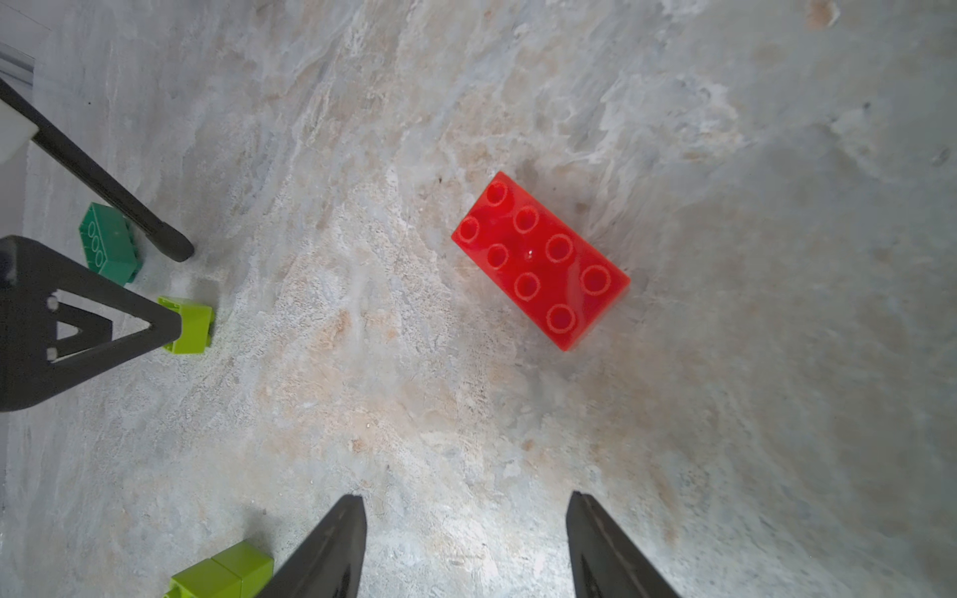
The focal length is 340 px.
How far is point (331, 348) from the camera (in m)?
0.191
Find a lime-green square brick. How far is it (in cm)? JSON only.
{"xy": [197, 314], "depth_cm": 23.2}
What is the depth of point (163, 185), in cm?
28.6
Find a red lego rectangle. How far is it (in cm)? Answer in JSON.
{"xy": [550, 270], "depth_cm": 12.3}
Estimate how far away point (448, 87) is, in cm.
16.7
